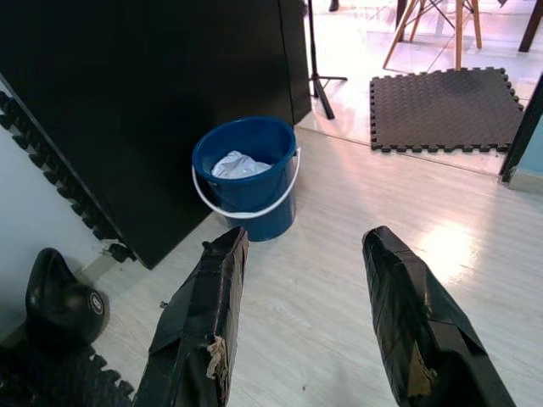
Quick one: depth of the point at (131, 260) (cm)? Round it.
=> Approximately 101 cm.
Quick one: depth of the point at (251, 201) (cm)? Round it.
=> Approximately 85 cm.
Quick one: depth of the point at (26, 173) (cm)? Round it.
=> Approximately 78 cm.
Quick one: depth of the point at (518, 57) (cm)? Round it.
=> Approximately 141 cm.
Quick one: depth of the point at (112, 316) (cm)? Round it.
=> Approximately 90 cm.
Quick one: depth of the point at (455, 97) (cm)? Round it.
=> Approximately 126 cm.
